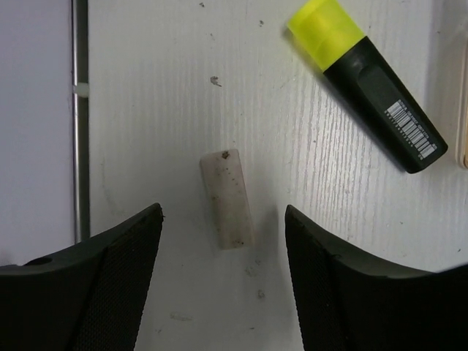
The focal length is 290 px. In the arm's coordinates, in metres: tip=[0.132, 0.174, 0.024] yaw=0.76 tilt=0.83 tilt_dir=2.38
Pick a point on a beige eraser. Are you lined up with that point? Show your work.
Beige eraser: at (221, 168)
Where the gripper would land, going straight down: (223, 209)
Offset right in the image ≈ -0.001 m
Offset up in the image ≈ 0.023 m
Image right, in the arm's axes = (cos(yaw), sin(yaw)) = (cos(0.76), sin(0.76)) = (0.725, 0.689)
Image up, in the arm's axes = (-sin(yaw), cos(yaw)) = (-0.689, 0.725)
Move = offset right × image right + offset up × image up = -0.001 × (0.725, 0.689) + 0.023 × (-0.689, 0.725) = (-0.017, 0.016) m
Goal = tip + move = (0.132, 0.174) + (-0.017, 0.016) = (0.115, 0.190) m
Distance to move = √((-0.017)² + 0.016²) = 0.023 m
Lined up (within 0.02 m)? 0.023 ≥ 0.02, so no
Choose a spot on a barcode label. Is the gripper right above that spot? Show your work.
Barcode label: at (398, 113)
Where the gripper would land, going straight down: (223, 209)
Offset right in the image ≈ 0.090 m
Offset up in the image ≈ 0.051 m
Image right, in the arm's axes = (cos(yaw), sin(yaw)) = (cos(0.76), sin(0.76)) = (0.725, 0.689)
Image up, in the arm's axes = (-sin(yaw), cos(yaw)) = (-0.689, 0.725)
Move = offset right × image right + offset up × image up = 0.090 × (0.725, 0.689) + 0.051 × (-0.689, 0.725) = (0.030, 0.099) m
Goal = tip + move = (0.132, 0.174) + (0.030, 0.099) = (0.162, 0.273) m
Distance to move = √(0.030² + 0.099²) = 0.103 m
Lined up (within 0.02 m)? 0.103 ≥ 0.02, so no
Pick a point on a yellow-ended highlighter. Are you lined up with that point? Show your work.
Yellow-ended highlighter: at (348, 58)
Where the gripper would land, going straight down: (223, 209)
Offset right in the image ≈ 0.063 m
Offset up in the image ≈ 0.078 m
Image right, in the arm's axes = (cos(yaw), sin(yaw)) = (cos(0.76), sin(0.76)) = (0.725, 0.689)
Image up, in the arm's axes = (-sin(yaw), cos(yaw)) = (-0.689, 0.725)
Move = offset right × image right + offset up × image up = 0.063 × (0.725, 0.689) + 0.078 × (-0.689, 0.725) = (-0.008, 0.100) m
Goal = tip + move = (0.132, 0.174) + (-0.008, 0.100) = (0.124, 0.274) m
Distance to move = √((-0.008)² + 0.100²) = 0.100 m
Lined up (within 0.02 m)? 0.100 ≥ 0.02, so no
